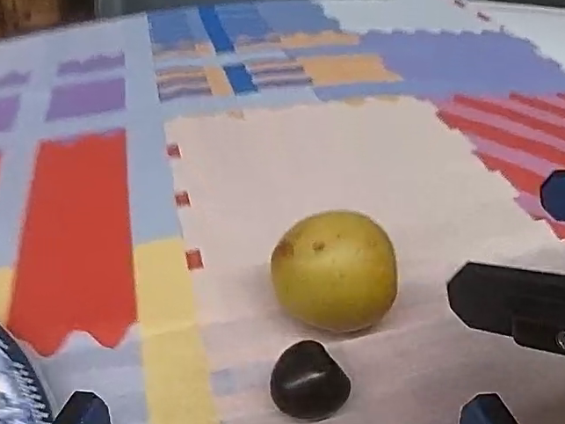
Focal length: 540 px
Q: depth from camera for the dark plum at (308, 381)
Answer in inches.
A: 7.0 in
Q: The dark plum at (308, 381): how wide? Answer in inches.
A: 1.0 in
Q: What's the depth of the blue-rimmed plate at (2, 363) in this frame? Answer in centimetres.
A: 18.6 cm
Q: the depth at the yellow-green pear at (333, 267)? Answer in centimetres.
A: 19.1 cm
